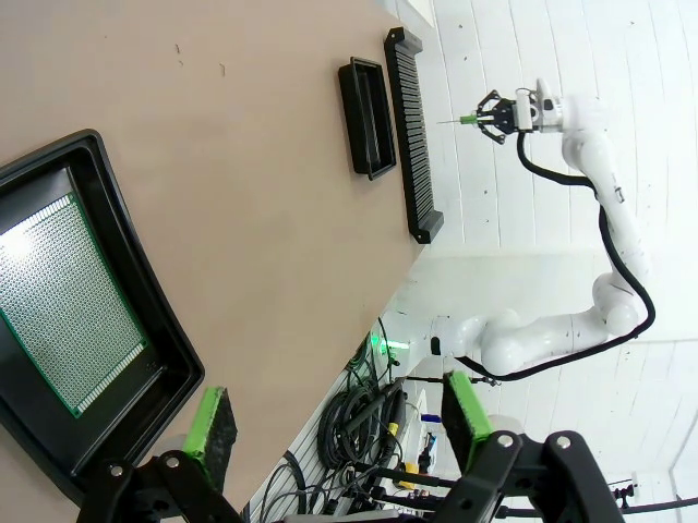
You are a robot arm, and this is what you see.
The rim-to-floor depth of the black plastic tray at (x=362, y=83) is 0.024 m.
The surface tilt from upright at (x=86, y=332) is 89 deg.
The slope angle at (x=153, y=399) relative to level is 69 deg.
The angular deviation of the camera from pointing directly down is 65 deg.
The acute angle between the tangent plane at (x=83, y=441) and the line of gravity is 89 deg.
